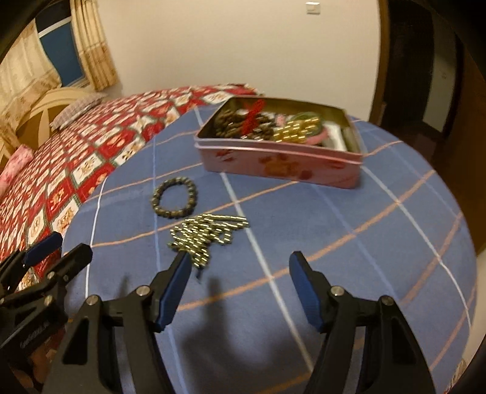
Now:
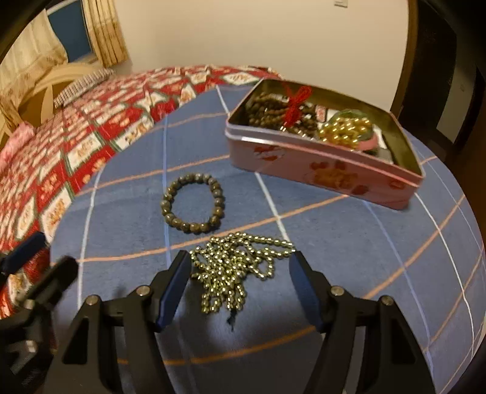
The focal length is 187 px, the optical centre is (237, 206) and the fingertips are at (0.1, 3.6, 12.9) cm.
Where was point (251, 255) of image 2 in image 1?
[214, 228]
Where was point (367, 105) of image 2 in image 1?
[323, 106]
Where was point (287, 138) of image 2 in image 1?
[242, 143]
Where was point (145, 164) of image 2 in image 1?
[138, 174]
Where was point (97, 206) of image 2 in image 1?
[102, 207]
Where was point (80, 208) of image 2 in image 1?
[88, 210]
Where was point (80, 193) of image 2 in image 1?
[88, 200]
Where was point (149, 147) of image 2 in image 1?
[142, 161]
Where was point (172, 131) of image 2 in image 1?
[159, 147]
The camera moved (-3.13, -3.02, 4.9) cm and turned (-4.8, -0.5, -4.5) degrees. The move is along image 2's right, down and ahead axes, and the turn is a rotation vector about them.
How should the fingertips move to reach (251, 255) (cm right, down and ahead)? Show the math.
Match in image 1: (214, 228)
Lens distortion: small
With the camera's turn undone = (214, 228) rotated by (4.8, 0.5, 4.5) degrees = (215, 210)
Parallax in y = 210 - 255 = -45 px
Pixels from centre = 210 - 206 = 4 px
Depth = (focal length × move down - pixels from centre × move ahead) / parallax = (187 × (-3.02) - 4 × 4.9) / (-45) = (-564.74 - 19.6) / (-45) = -584.34 / (-45) = 13.0 cm
Right of the camera = (x - centre x) × depth / focal length = (251 - 237) × 13.0 / 187 = 1.0 cm
Down from the camera = (y - centre y) × depth / focal length = (255 - 206) × 13.0 / 187 = 3.4 cm
From the fingertips = (right, down, depth) - fingertips = (1.0, 3.4, 13.0) - (0.1, 3.6, 12.9) = (0.9, -0.2, 0.1) cm
Would closing now pinch that exact spot? yes
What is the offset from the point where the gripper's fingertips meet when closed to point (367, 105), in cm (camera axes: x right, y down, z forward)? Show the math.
Match in image 1: (323, 106)
Lens distortion: too large to triangulate
Estimated depth ≈ 18.9 cm
Right of the camera ≈ 18.8 cm
Down from the camera ≈ -14.6 cm
From the fingertips = (right, down, depth) - fingertips = (18.8, -14.6, 18.9) - (0.1, 3.6, 12.9) = (18.7, -18.2, 6.0) cm
Would closing now pinch that exact spot? no
